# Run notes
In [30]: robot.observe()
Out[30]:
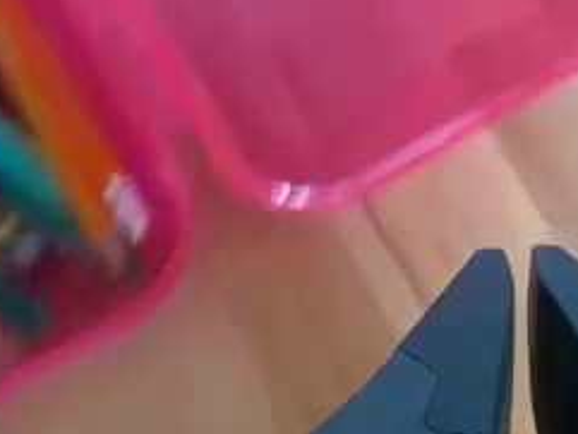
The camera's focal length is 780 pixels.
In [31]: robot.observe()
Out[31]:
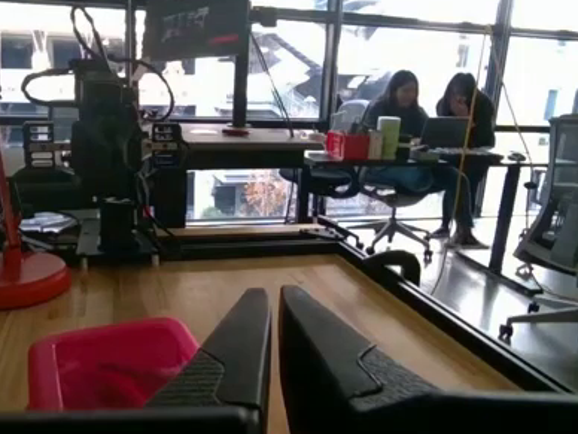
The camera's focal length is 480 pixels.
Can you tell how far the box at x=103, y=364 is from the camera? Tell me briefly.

Seen from the camera, the box at x=103, y=364 lies at a depth of 0.371 meters.

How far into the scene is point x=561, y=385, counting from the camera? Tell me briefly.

Point x=561, y=385 is at a depth of 0.469 meters.

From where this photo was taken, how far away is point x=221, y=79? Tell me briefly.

Seen from the camera, point x=221, y=79 lies at a depth of 3.175 meters.

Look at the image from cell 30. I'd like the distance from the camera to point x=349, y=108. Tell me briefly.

The distance from the camera to point x=349, y=108 is 0.223 meters.

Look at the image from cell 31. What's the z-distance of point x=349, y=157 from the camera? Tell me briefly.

Point x=349, y=157 appears at a camera distance of 2.494 meters.

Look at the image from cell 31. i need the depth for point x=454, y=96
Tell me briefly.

The range from the camera to point x=454, y=96 is 2.910 meters.

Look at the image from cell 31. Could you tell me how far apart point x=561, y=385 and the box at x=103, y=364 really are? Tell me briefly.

Point x=561, y=385 and the box at x=103, y=364 sit about 0.407 meters from each other.

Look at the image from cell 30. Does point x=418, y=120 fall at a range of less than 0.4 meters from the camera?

yes

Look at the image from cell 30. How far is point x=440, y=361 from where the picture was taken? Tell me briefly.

Along the camera's viewing axis, point x=440, y=361 is 0.071 meters out.

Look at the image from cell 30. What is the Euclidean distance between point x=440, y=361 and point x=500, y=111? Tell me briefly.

Between point x=440, y=361 and point x=500, y=111, the distance is 0.169 meters.

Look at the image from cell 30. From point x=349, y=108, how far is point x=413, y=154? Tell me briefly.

Measured in 3D, the distance from point x=349, y=108 to point x=413, y=154 is 0.023 meters.

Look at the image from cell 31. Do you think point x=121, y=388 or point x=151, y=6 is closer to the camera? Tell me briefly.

Between point x=121, y=388 and point x=151, y=6, the lens is nearest to point x=121, y=388.

